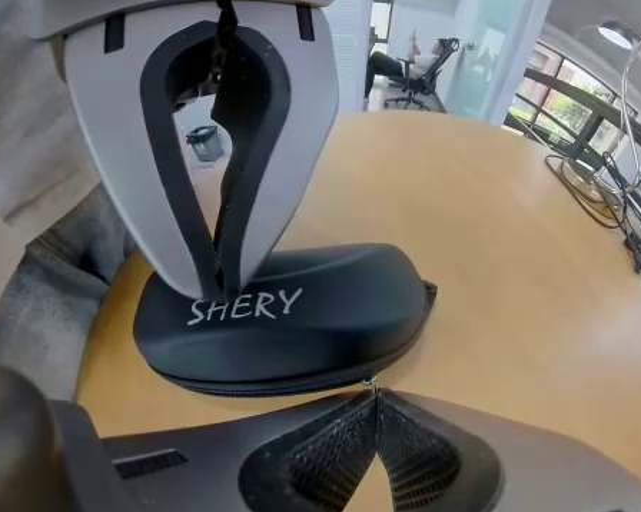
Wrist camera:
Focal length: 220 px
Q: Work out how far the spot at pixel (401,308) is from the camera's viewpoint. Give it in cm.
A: 8.5 cm
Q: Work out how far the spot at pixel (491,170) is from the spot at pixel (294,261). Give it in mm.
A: 312 mm
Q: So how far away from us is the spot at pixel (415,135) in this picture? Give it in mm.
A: 314 mm
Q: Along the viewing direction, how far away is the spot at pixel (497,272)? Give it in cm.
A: 14.2 cm
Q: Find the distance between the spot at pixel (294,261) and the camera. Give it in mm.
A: 104 mm
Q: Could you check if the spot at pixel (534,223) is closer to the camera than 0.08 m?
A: No
